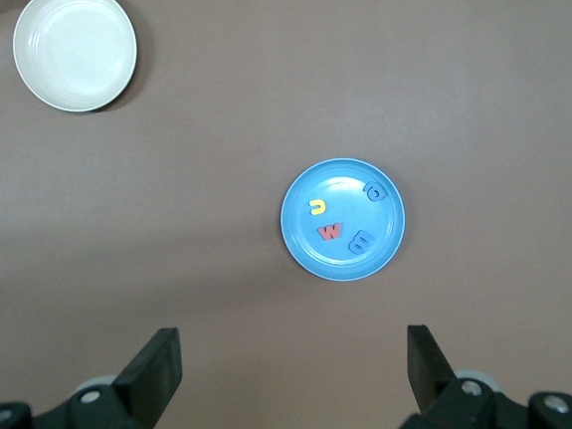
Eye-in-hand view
Q1. Quick one: is the sky blue plate at (343, 182) under 0.3 m wide? (yes/no)
A1. Yes

Q2. what is distance between the sky blue plate at (343, 182) and the cream-beige plate at (75, 91)
A2. 0.467 m

